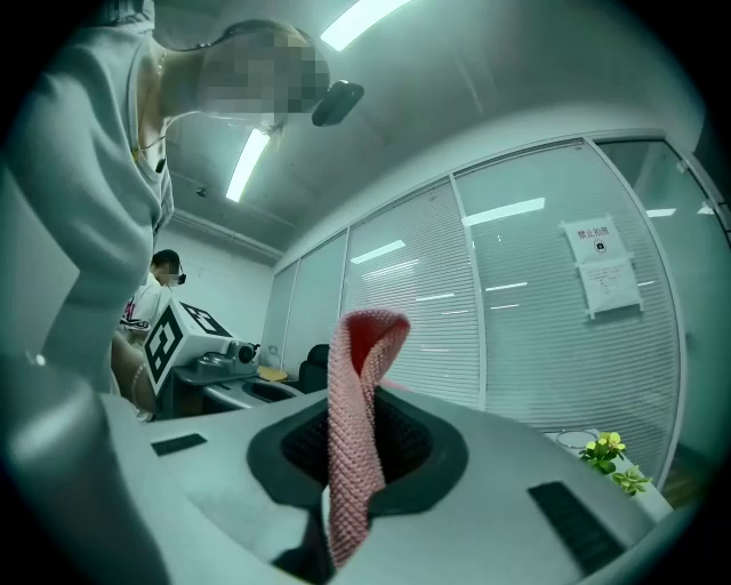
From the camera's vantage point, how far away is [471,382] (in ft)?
2.307

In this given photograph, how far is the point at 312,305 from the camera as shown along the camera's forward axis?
1.806 meters

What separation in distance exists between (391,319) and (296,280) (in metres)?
2.350

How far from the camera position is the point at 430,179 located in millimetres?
1128

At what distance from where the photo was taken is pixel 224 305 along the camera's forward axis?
237.7cm

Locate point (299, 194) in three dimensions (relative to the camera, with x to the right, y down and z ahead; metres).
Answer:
(-1.020, -1.597, 2.358)

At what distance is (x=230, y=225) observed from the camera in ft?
7.761

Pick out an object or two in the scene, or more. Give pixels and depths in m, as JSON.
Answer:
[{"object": "folded strip", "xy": [356, 389], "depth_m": 0.081}]

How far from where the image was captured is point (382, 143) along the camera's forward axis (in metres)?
1.683

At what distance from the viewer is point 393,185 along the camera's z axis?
1.401 m

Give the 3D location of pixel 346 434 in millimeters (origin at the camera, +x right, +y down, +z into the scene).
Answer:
(-9, 63, 66)

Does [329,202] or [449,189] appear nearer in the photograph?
[449,189]

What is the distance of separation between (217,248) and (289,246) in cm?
133.4

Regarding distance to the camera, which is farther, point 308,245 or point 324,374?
point 308,245

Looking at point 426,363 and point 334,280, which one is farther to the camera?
point 334,280

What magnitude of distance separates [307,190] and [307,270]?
4.311 ft

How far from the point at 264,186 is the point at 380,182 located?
73.03 inches

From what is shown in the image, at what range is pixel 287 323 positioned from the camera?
2.115m
